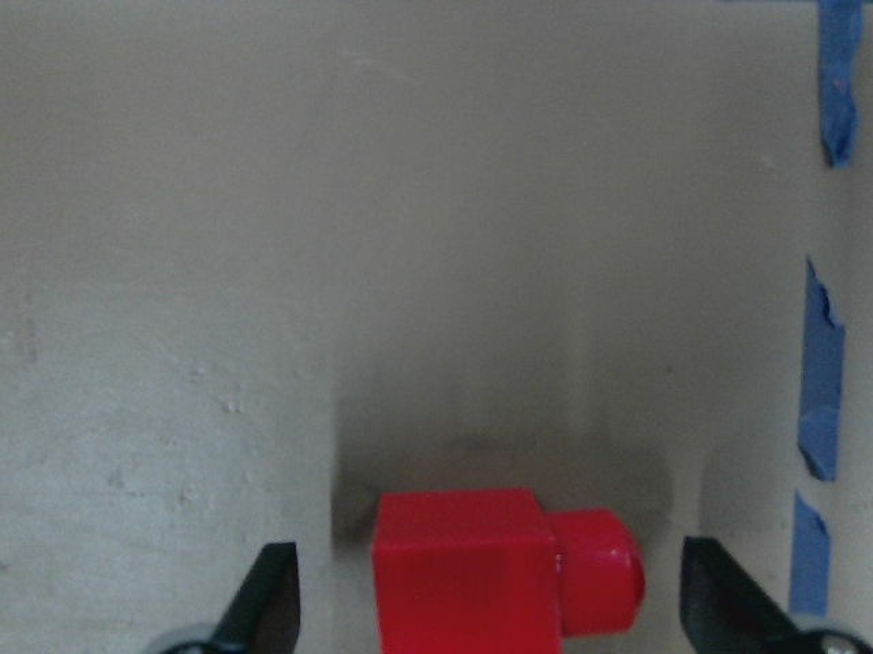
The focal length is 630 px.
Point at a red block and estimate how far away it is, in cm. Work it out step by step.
Position in the image: (480, 572)
Opposite edges: (374, 571), (641, 571)
Apparent span = 641 - 374 = 267 px
Physical span ≈ 5.7 cm
Depth = focal length * physical span / apparent span = 630 * 5.7 / 267 = 13.4 cm
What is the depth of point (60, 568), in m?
0.158
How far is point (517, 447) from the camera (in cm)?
15.5
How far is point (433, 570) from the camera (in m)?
0.125
